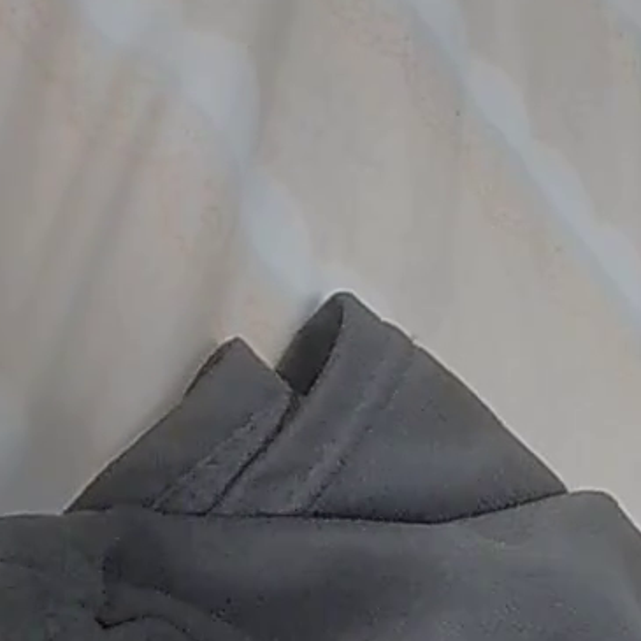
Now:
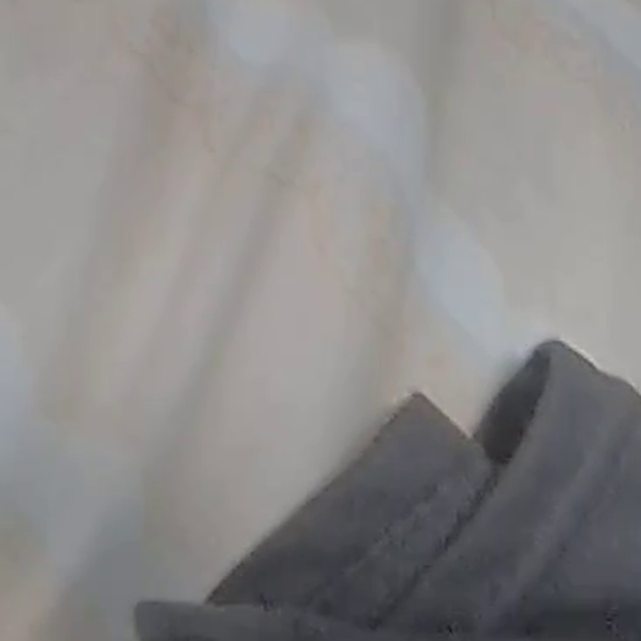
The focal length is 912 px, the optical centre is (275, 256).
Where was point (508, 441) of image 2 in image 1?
[308, 378]
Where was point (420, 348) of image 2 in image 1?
[241, 292]
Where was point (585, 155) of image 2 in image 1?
[389, 124]
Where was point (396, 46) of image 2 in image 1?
[237, 27]
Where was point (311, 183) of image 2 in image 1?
[160, 155]
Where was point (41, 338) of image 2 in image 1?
out of view
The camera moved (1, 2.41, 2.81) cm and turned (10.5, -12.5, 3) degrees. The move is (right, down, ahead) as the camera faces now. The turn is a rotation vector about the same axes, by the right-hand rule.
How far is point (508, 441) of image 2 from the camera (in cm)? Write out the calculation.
In image 1: (308, 378)
Lens distortion: too large to triangulate
Depth by eye ~ 13.3 cm
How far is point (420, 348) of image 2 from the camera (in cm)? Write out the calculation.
In image 1: (241, 292)
Lens distortion: small
With the camera's turn undone = (241, 292) rotated by (-10.5, 12.5, -3) degrees = (451, 462)
Disparity in y = 462 - 348 = 114 px
Pixels from centre = 462 - 256 = 206 px
Depth = (focal length * move down - pixels from centre * move ahead) / disparity = (912 * 2.41 - 206 * 2.81) / 114 = (2197.92 - 578.86) / 114 = 1619.06 / 114 = 14.2 cm
